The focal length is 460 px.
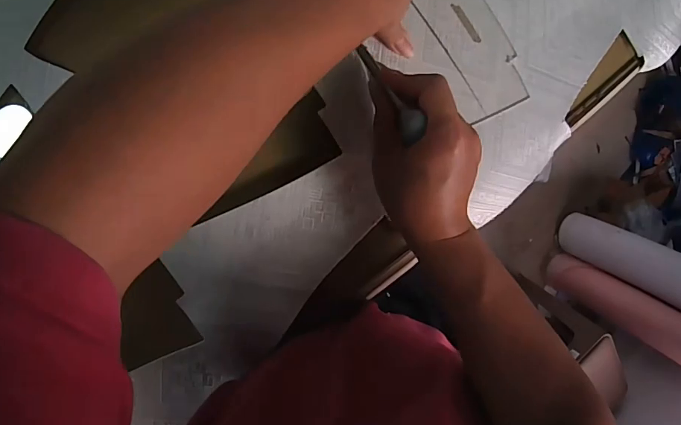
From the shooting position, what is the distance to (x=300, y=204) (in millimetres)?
379

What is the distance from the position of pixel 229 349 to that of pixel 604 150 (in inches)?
67.89

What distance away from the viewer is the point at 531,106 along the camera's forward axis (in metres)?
0.415

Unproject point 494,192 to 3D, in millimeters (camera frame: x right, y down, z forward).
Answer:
(146, -20, 419)

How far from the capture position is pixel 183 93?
0.147 metres

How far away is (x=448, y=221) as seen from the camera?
0.330m

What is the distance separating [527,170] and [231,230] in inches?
11.19

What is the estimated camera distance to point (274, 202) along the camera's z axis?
14.74 inches

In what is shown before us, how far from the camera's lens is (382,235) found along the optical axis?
1.494 feet

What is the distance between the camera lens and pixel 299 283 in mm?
377

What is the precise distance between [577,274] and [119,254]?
4.900 ft

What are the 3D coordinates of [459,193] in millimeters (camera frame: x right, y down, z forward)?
(87, -15, 326)

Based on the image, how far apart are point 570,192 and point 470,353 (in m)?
1.451

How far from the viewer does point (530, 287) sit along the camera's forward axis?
1.386 meters

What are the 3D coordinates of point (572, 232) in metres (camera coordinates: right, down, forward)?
(0.820, 0.053, 1.463)

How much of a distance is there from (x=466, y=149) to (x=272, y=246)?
17.4cm

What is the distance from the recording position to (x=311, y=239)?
1.253 ft
